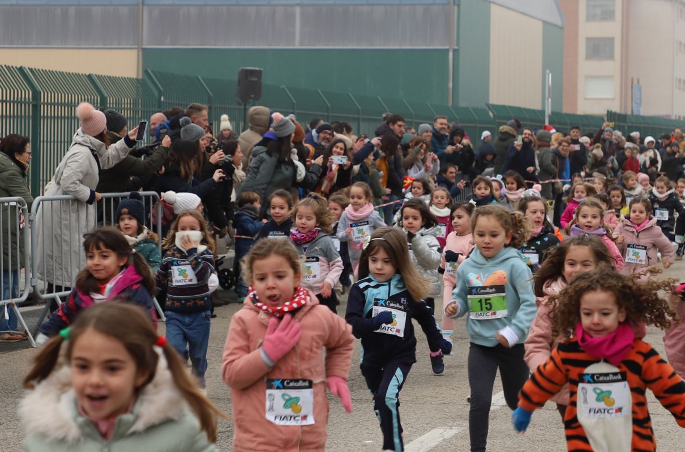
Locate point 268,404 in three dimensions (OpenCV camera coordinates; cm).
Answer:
(-28, 66, 527)

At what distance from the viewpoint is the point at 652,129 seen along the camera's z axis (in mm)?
56093

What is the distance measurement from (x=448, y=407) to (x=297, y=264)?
13.5ft

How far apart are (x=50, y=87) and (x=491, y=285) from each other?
10547 millimetres

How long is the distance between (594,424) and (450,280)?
3.80 meters

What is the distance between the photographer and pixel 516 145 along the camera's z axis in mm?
23845

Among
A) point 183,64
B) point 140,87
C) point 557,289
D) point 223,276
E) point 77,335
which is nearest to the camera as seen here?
point 77,335

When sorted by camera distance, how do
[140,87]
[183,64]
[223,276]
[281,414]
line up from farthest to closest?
[183,64] → [140,87] → [223,276] → [281,414]

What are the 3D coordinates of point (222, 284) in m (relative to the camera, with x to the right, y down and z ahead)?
(-1.27, 0.62, 15.04)

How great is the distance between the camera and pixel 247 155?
17031mm

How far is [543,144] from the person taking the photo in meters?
25.6

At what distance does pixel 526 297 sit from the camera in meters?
7.44

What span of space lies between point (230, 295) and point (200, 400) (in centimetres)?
1233

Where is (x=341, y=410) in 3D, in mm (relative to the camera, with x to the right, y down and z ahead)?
(-9, 1216, 9323)

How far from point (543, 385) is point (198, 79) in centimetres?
1618

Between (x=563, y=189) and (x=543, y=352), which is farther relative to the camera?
(x=563, y=189)

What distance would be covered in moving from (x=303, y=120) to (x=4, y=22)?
67.5 ft

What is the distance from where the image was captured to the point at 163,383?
134 inches

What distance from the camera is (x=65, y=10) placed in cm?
4234

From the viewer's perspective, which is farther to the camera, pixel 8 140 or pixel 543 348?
pixel 8 140

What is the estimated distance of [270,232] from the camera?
1077 centimetres

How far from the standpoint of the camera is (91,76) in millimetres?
18263

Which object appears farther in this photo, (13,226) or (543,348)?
(13,226)
